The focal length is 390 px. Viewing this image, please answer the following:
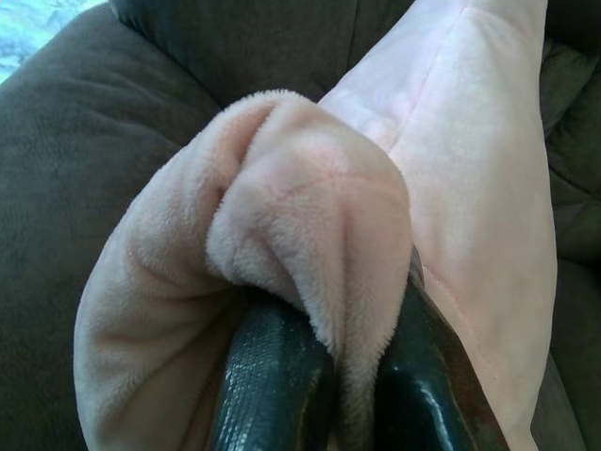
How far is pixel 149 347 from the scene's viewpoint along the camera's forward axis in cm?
8.5

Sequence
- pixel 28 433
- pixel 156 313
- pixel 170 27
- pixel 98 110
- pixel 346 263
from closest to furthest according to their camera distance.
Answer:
pixel 346 263
pixel 156 313
pixel 28 433
pixel 98 110
pixel 170 27

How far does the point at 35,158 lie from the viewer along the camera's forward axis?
294mm

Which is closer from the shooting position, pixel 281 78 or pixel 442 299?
pixel 442 299

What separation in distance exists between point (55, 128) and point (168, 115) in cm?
11.1

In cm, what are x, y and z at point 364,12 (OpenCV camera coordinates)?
(7.7, -25.6, 45.5)

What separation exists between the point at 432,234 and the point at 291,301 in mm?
64

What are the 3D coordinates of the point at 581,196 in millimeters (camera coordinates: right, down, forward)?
(511, -52, 684)

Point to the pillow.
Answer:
[310, 216]

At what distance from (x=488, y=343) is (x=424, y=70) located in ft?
0.445

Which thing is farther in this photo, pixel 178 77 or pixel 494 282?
pixel 178 77

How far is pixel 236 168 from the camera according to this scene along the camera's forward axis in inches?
2.61

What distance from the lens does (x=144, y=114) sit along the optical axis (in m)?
0.382

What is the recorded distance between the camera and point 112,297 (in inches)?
3.13

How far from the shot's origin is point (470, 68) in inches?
7.38

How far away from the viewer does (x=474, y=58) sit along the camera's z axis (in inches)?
7.68

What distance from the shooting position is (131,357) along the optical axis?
0.276ft
